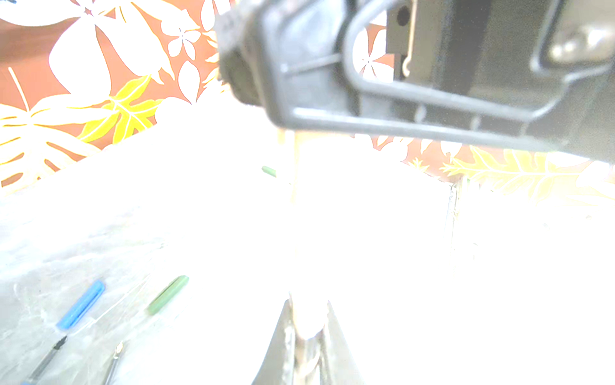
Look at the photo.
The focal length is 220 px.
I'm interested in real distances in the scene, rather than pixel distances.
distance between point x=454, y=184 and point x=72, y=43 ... 34.6 in
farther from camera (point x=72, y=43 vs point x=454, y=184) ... Point x=454, y=184
